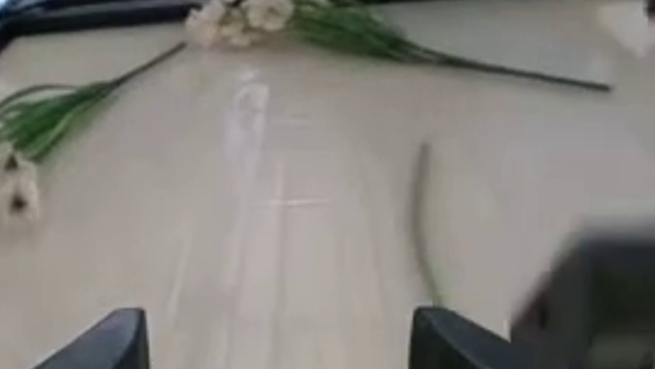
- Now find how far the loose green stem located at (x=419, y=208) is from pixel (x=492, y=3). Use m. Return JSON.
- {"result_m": 0.312}
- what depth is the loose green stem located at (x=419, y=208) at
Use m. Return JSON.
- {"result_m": 0.441}
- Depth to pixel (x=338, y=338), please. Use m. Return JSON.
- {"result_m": 0.359}
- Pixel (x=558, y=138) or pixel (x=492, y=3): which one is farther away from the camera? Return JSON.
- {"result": "pixel (x=492, y=3)"}
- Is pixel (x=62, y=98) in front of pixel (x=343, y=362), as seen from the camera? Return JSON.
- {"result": false}
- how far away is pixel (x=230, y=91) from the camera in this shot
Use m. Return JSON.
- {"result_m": 0.589}
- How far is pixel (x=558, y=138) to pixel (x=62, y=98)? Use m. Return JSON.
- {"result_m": 0.330}
